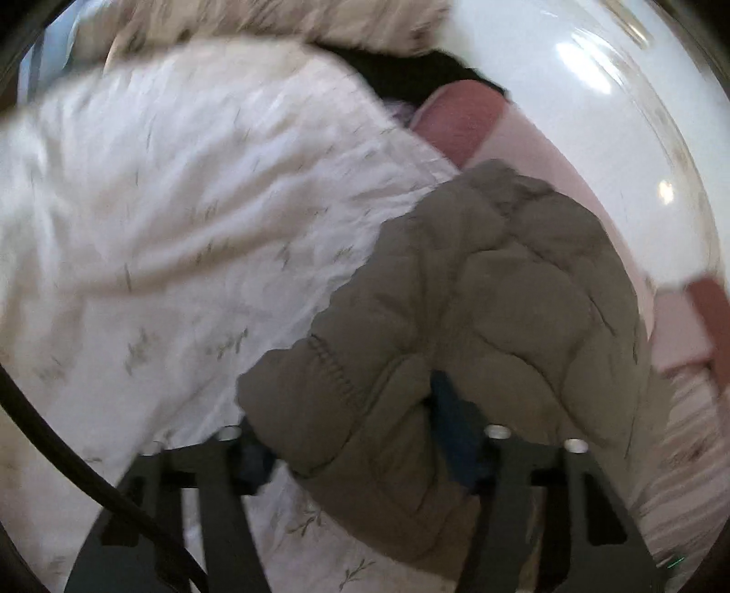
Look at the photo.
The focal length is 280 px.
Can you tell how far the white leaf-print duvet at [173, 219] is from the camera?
Approx. 14.5 cm
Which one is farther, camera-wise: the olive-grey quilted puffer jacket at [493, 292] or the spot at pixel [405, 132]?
The spot at pixel [405, 132]
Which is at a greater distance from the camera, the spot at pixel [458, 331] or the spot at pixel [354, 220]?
The spot at pixel [354, 220]
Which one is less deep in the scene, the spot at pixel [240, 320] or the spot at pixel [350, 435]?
The spot at pixel [350, 435]
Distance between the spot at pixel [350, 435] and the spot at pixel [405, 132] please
Approx. 39.7 cm
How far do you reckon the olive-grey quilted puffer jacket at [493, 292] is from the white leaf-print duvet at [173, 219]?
Approx. 20.5 cm
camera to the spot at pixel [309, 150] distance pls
Approx. 25.2 cm
